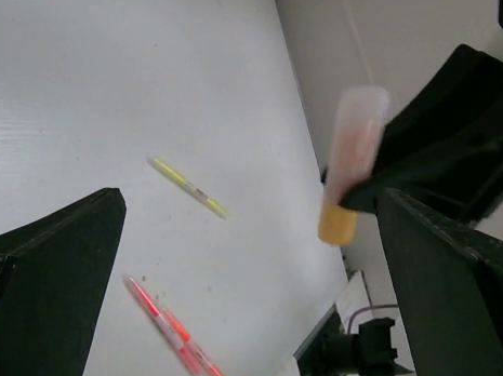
measured fingertip distance to the orange highlighter at pixel (194, 348) = 37.8 centimeters
lateral correction for the yellow highlighter at pixel (160, 165) = left: 11.5 centimeters
TCP to the yellow highlighter at pixel (160, 165) along tool axis = 21.1 centimeters
